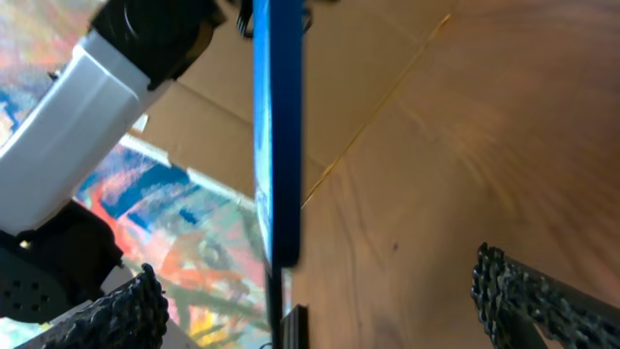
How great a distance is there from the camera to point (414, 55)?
2.444ft

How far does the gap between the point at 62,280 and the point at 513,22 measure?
0.662 metres

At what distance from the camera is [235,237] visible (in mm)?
1030

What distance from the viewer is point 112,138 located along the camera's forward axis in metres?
0.244

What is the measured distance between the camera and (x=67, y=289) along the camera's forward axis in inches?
10.80

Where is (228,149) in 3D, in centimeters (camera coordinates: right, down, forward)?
(-21.7, -6.4, 86.5)

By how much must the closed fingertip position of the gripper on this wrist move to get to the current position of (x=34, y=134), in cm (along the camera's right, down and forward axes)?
(-19.9, -6.3, 13.2)

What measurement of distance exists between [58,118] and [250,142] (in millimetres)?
632

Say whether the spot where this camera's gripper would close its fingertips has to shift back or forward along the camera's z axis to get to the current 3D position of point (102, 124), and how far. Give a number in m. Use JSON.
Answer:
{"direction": "forward", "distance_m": 0.136}

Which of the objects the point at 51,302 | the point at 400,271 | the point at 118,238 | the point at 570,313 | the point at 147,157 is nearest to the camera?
the point at 570,313

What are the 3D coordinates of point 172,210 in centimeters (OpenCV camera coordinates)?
(-41.9, 11.8, 97.9)

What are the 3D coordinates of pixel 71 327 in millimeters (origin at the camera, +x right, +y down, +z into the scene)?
(-49, 32, 64)

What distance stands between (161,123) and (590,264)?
0.874 meters

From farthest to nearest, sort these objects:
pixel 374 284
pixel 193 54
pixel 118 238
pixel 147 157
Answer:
1. pixel 118 238
2. pixel 147 157
3. pixel 374 284
4. pixel 193 54

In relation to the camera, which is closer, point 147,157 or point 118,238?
point 147,157

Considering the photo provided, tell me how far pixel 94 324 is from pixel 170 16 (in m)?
0.201

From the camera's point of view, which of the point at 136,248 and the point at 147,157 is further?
the point at 136,248

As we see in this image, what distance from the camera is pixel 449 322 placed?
32.6 cm

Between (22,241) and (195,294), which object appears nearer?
(22,241)

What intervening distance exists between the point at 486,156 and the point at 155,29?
385 mm

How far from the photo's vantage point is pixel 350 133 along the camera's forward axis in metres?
0.832

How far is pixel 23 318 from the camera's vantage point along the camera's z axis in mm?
255

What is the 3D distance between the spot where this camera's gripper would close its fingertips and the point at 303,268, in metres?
0.648

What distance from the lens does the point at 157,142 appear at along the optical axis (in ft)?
2.819

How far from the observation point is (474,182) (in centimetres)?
39.2

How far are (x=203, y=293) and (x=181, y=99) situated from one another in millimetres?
717

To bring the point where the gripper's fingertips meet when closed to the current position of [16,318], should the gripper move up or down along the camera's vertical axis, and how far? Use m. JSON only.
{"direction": "down", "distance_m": 0.082}
